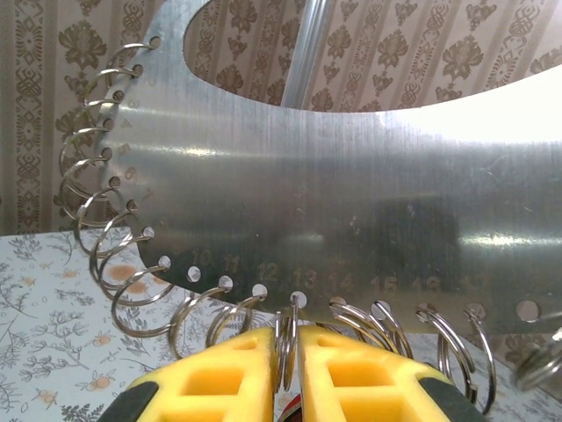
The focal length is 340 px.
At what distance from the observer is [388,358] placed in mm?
70

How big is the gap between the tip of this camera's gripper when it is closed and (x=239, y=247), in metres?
0.029

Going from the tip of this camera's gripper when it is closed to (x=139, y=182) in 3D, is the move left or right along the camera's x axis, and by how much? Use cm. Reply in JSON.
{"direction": "left", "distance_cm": 4.4}

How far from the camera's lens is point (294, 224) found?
98 millimetres

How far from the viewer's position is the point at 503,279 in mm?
92

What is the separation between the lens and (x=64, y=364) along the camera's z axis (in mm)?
341

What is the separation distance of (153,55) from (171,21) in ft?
0.041

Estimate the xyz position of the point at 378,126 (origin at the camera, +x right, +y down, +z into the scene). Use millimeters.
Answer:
(27, -24, 98)

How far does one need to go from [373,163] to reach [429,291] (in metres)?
0.039

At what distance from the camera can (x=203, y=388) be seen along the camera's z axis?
0.070m

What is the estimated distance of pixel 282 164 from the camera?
0.319 ft

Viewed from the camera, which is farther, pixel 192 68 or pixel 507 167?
pixel 192 68

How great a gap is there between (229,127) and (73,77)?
1.955ft

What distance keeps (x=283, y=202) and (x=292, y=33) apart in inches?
31.94

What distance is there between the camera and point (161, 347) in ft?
1.284

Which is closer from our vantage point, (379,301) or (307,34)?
(379,301)

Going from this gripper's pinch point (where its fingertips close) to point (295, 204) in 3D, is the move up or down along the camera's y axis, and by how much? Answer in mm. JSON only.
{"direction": "up", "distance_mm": 37}

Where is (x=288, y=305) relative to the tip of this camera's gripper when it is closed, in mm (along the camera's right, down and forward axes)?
(0, -9, 4)

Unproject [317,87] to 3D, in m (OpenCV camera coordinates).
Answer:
(0.082, -0.297, 0.826)

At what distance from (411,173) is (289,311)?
52 mm

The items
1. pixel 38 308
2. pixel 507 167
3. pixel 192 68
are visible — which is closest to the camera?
pixel 507 167

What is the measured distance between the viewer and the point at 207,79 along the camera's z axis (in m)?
0.707

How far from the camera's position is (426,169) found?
94mm

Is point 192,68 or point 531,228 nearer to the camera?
point 531,228

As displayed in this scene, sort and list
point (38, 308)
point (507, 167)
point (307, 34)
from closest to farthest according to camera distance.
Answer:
point (507, 167) → point (38, 308) → point (307, 34)

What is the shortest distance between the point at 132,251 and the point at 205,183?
0.518 m

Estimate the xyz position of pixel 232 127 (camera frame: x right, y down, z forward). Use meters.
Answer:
(-0.015, -0.024, 0.099)
